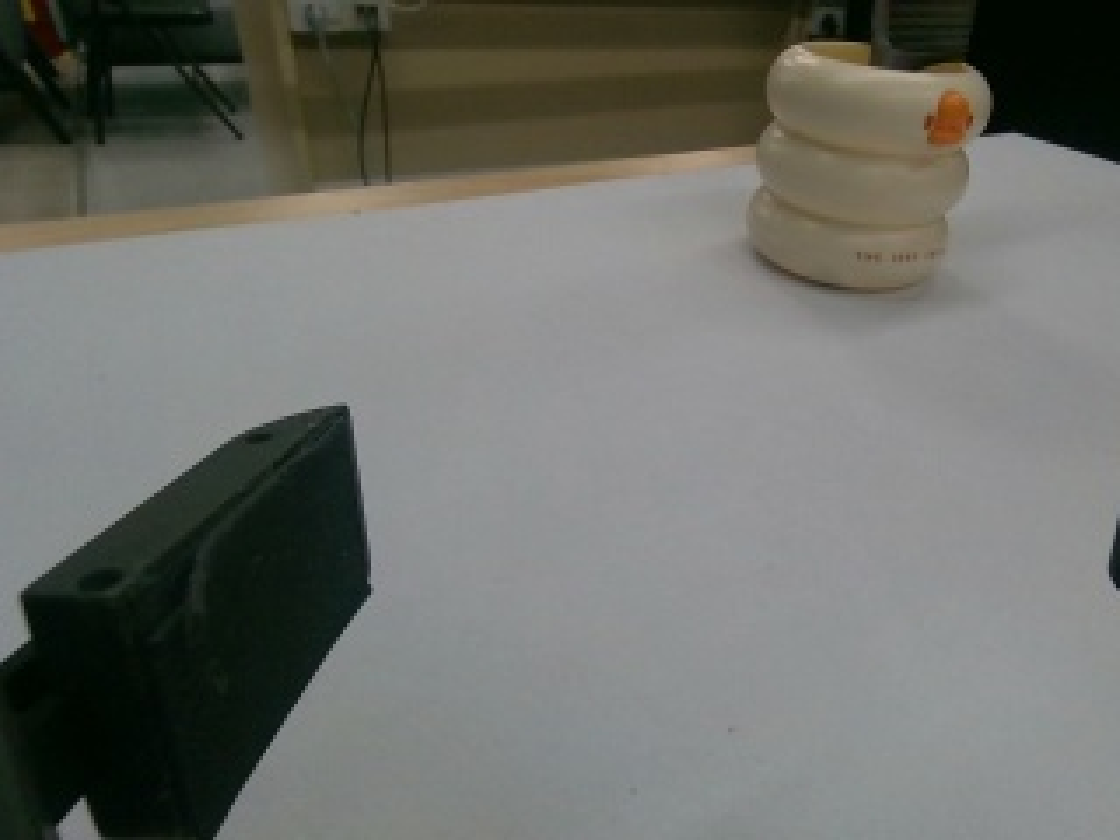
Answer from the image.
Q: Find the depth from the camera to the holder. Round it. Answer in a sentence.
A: The z-distance from the camera to the holder is 13 inches.
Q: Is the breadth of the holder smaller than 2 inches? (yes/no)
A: No.
